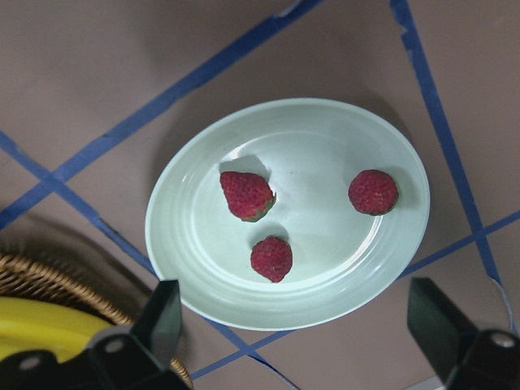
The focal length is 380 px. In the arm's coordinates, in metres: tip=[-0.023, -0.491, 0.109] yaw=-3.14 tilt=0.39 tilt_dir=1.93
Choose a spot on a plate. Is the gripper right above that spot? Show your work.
Plate: pixel (309, 145)
Going straight down, the gripper lands at: (262, 164)
Gap right in the picture: about 0.030 m
Gap up in the picture: about 0.011 m
Picture right, in the arm's axes = (cos(yaw), sin(yaw)) = (cos(-3.14), sin(-3.14)) = (-1.000, -0.002)
Picture up, in the arm's axes = (-sin(yaw), cos(yaw)) = (0.002, -1.000)
Move = gap right * picture right + gap up * picture up = 0.030 * (-1.000, -0.002) + 0.011 * (0.002, -1.000) = (-0.030, -0.011) m
Goal = tip + move = (-0.023, -0.491) + (-0.030, -0.011) = (-0.053, -0.502) m
Length of the move = sqrt((-0.030)^2 + (-0.011)^2) = 0.032 m
Lined up (within 0.02 m)? 0.032 >= 0.02, so no
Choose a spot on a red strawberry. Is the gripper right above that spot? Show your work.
Red strawberry: pixel (372, 190)
Going straight down, the gripper lands at: (262, 164)
Gap right in the picture: about 0.068 m
Gap up in the picture: about -0.014 m
Picture right, in the arm's axes = (cos(yaw), sin(yaw)) = (cos(-3.14), sin(-3.14)) = (-1.000, -0.002)
Picture up, in the arm's axes = (-sin(yaw), cos(yaw)) = (0.002, -1.000)
Move = gap right * picture right + gap up * picture up = 0.068 * (-1.000, -0.002) + (-0.014) * (0.002, -1.000) = (-0.068, 0.014) m
Goal = tip + move = (-0.023, -0.491) + (-0.068, 0.014) = (-0.091, -0.477) m
Length of the move = sqrt((-0.068)^2 + 0.014^2) = 0.069 m
Lined up (within 0.02 m)? 0.069 >= 0.02, so no
